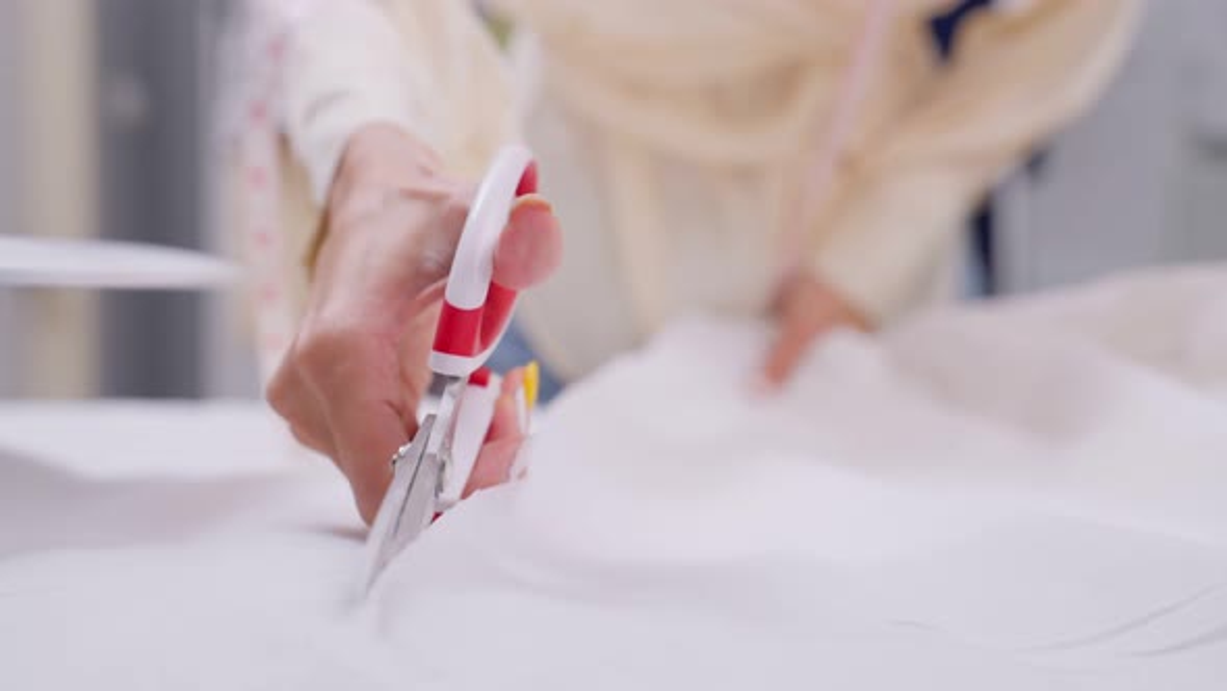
Input: Could you estimate how far the metal scissor blade at pixel (404, 504) is from the camera? Roughly is fine. Tell me briefly.
Output: About 18 inches from the camera.
Input: Depth estimate for the red scissor handle at pixel (477, 267), please. Roughly is fine. Answer in a sentence.
Output: It's about 17 inches away.
